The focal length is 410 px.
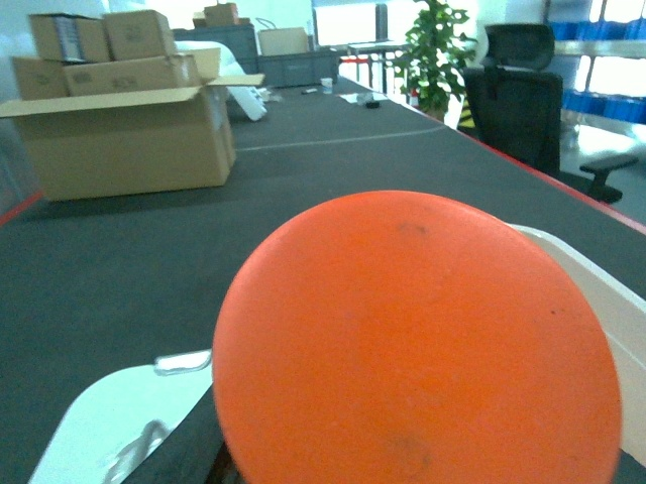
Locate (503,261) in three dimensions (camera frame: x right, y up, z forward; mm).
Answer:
(29, -2, 69)

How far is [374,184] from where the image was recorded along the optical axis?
994mm

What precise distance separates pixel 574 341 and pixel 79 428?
482 millimetres

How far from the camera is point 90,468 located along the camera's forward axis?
37.1 centimetres

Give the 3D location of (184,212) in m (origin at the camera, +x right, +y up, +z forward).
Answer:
(-0.330, 0.089, 0.924)

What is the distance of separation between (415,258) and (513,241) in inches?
0.73

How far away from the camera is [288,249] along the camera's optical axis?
0.072 m

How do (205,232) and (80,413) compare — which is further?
(205,232)

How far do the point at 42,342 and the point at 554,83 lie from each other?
157.1 centimetres

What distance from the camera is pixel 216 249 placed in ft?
2.469

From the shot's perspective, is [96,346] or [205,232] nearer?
[96,346]

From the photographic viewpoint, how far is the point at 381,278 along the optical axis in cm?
6.7

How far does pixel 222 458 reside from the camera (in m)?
0.065

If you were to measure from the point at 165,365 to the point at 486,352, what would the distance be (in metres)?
0.479

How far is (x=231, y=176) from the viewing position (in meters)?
1.120

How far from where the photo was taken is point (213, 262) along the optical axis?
0.711 meters

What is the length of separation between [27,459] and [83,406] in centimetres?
6.1

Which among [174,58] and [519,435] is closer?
[519,435]

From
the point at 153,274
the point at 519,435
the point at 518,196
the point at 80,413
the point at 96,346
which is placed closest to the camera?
the point at 519,435

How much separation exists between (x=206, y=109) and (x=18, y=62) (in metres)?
0.425

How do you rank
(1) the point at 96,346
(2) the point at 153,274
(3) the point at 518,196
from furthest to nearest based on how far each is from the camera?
(3) the point at 518,196, (2) the point at 153,274, (1) the point at 96,346

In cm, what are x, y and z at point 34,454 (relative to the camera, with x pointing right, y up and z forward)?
(-29.3, -20.3, 40.5)

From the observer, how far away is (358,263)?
0.069m
